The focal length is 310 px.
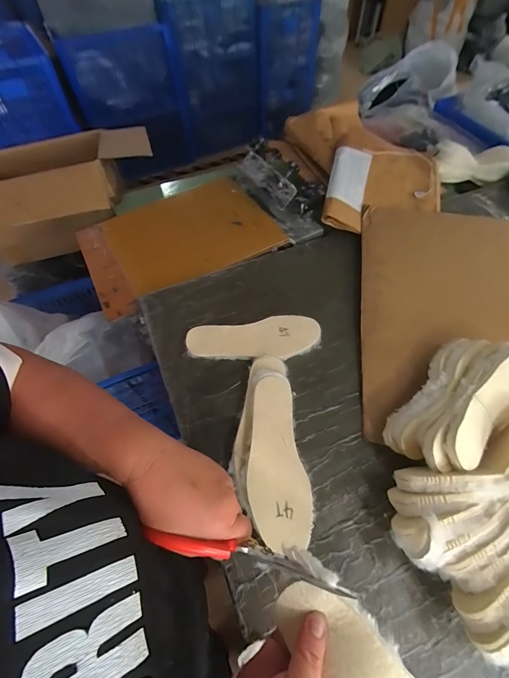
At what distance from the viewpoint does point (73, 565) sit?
0.188m

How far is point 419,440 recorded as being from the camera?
46.5cm

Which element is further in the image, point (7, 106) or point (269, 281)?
point (7, 106)

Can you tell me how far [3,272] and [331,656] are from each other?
4.029 feet

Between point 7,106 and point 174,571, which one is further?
point 7,106

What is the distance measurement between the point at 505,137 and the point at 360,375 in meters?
0.972

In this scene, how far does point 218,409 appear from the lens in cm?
55.4

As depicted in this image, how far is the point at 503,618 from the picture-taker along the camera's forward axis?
34.2 centimetres

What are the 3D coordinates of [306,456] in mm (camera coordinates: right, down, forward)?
(86, 194, 518)

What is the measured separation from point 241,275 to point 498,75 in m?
1.063

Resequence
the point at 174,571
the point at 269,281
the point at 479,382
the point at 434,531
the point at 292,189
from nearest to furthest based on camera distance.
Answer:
the point at 174,571 → the point at 434,531 → the point at 479,382 → the point at 269,281 → the point at 292,189

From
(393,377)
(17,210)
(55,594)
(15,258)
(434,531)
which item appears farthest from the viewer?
(15,258)

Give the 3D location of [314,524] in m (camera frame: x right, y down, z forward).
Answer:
(0.089, 0.274, 0.463)

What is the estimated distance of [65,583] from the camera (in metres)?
0.180

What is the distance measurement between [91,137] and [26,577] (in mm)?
1201

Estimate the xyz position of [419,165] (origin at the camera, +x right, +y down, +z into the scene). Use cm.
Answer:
(44.1, -46.5, 83.8)

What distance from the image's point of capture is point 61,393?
300mm

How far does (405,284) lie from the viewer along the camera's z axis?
0.691m

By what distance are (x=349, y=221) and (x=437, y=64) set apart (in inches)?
34.41

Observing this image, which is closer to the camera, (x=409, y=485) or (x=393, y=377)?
(x=409, y=485)

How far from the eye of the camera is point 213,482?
280 millimetres

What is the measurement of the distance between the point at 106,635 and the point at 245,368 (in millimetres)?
437

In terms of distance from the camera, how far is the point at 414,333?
2.000 ft
